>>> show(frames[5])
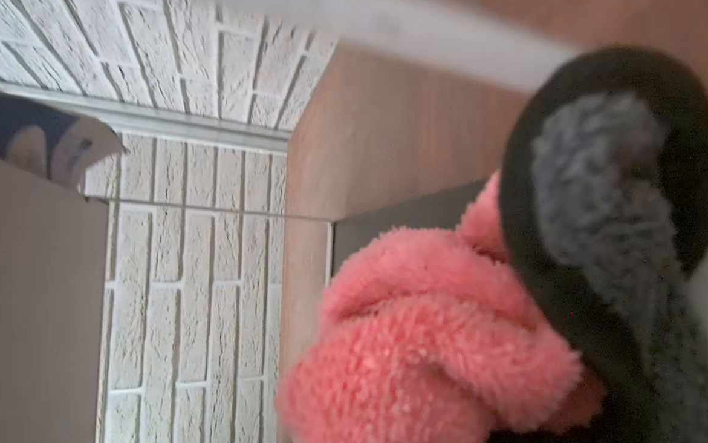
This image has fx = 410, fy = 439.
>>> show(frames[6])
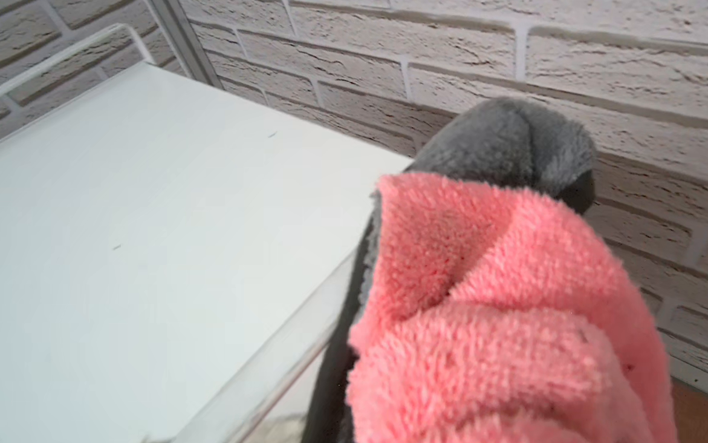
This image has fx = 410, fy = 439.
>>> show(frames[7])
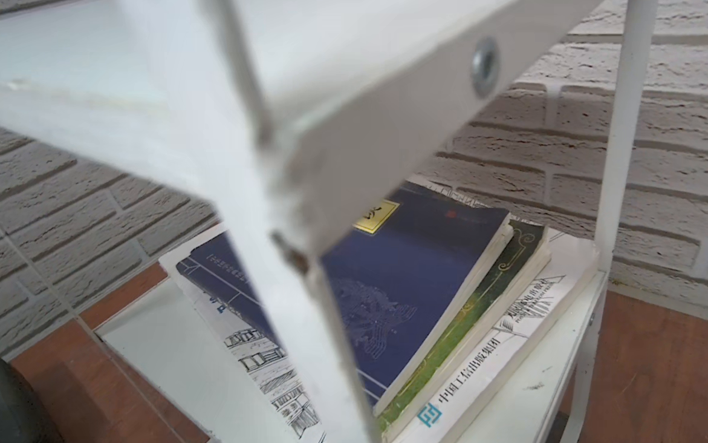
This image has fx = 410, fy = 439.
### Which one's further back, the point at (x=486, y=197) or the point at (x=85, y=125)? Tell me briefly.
Looks like the point at (x=486, y=197).

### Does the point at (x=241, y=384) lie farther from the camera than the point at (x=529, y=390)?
yes

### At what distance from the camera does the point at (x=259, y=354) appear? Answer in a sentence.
It's 24.3 centimetres away.

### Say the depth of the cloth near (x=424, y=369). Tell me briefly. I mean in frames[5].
About 6.3 centimetres from the camera.

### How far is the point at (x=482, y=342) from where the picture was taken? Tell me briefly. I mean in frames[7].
20.3 centimetres or so.

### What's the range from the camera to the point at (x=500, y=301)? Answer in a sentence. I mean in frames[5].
The camera is 6.5 centimetres from the point at (x=500, y=301).

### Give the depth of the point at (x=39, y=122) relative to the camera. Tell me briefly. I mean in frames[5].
Roughly 21.0 centimetres from the viewpoint.

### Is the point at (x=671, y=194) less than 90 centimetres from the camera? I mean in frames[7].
yes

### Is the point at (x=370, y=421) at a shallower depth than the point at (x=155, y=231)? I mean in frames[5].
yes

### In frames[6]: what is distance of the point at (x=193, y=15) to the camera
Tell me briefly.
About 72.3 centimetres from the camera.

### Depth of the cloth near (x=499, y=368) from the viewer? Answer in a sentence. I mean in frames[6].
The depth is 5.5 centimetres.

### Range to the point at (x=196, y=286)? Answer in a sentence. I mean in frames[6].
The camera is 15.9 centimetres from the point at (x=196, y=286).

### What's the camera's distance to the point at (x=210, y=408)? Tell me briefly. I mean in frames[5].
Estimated at 75.4 centimetres.

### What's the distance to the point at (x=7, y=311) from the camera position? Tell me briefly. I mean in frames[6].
Maybe 18.0 centimetres.

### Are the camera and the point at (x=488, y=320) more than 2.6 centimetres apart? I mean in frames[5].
yes

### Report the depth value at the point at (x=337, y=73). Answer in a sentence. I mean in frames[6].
The depth is 53.0 centimetres.

